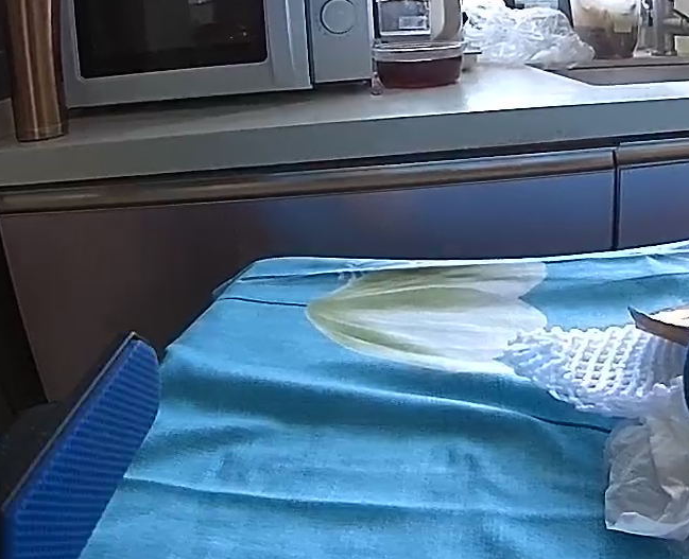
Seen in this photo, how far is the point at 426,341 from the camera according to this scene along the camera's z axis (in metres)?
0.390

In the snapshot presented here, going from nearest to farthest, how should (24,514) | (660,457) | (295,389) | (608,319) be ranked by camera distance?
(24,514)
(660,457)
(295,389)
(608,319)

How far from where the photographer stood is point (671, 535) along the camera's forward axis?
210 millimetres

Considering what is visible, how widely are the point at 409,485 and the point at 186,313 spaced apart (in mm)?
491

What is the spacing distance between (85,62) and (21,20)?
0.560ft

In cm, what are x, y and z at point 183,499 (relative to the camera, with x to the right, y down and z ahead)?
(-7.2, 9.8, 27.2)

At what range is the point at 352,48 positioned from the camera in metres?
0.810

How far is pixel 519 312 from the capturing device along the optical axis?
408 mm

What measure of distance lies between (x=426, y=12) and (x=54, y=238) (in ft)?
2.316

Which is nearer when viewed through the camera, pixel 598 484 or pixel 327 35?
pixel 598 484

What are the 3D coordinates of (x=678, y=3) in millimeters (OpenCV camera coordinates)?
(634, -507, 1043)

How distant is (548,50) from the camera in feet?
3.378

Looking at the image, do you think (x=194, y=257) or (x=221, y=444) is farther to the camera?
(x=194, y=257)

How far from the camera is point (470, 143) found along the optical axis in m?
0.658

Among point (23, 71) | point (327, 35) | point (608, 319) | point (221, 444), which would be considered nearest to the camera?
point (221, 444)

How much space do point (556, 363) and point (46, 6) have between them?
0.656m

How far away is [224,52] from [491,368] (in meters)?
0.600

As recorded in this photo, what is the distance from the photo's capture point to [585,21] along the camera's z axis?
1.051 meters

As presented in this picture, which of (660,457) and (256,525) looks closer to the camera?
(660,457)

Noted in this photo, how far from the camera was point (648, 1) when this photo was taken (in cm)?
103.4

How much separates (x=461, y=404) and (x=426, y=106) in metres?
0.462

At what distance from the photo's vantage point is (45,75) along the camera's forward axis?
0.670 metres

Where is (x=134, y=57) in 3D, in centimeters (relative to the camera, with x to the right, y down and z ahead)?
(-28.6, -28.2, 80.5)
